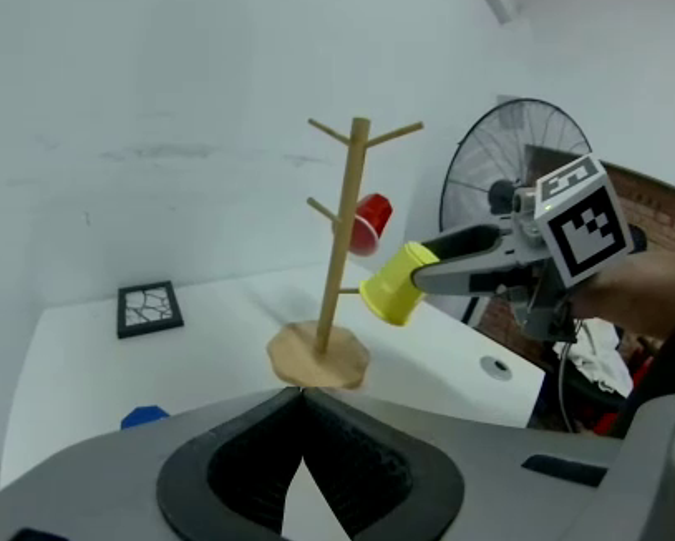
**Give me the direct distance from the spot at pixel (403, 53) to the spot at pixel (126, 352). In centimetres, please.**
Estimated: 101.9 cm.

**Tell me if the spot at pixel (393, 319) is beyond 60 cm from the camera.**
nope

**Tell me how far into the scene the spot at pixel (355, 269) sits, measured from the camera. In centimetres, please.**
It's about 74.4 cm away.

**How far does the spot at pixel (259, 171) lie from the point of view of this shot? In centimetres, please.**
The spot at pixel (259, 171) sits about 50.8 cm away.

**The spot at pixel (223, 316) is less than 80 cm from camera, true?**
yep

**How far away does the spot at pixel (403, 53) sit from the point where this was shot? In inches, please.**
I'd estimate 25.0 in.

